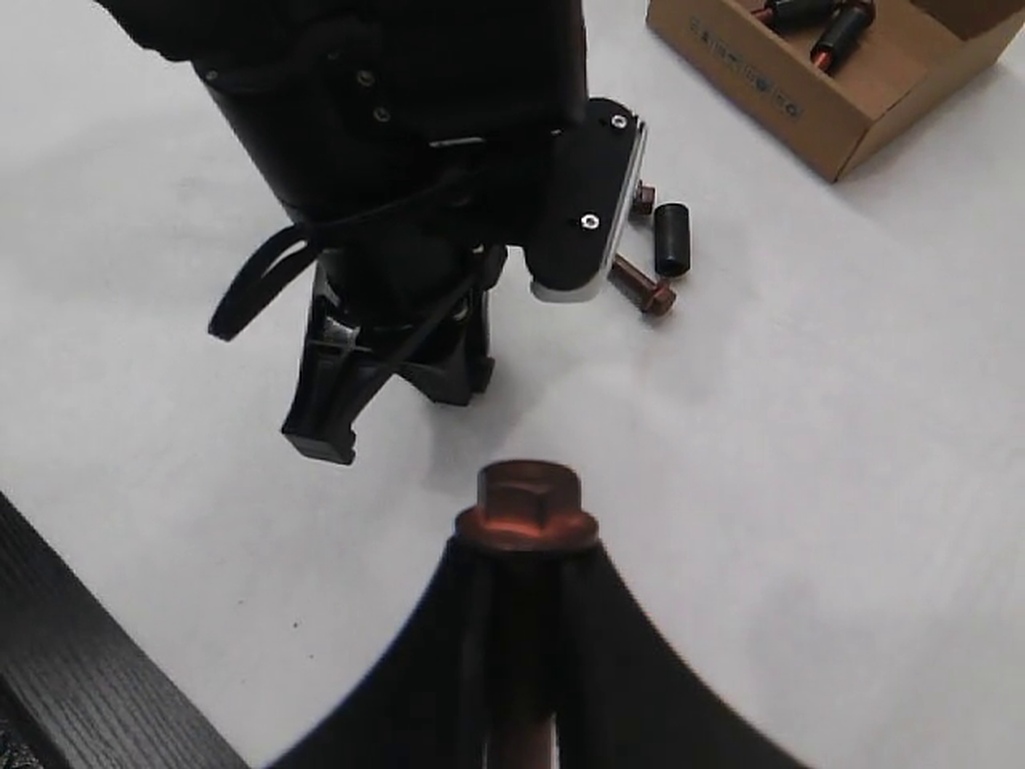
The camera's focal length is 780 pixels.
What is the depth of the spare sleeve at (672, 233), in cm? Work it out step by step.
Physical span ≈ 3.8 cm
Edges: (672, 204), (672, 277)
Apparent span = 277 − 204 = 73 px
Distance = focal length × physical span ÷ apparent span = 780 × 3.8 ÷ 73 = 40.6 cm
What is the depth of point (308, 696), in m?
0.316
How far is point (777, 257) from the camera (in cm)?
40.7
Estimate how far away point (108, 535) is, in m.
0.340
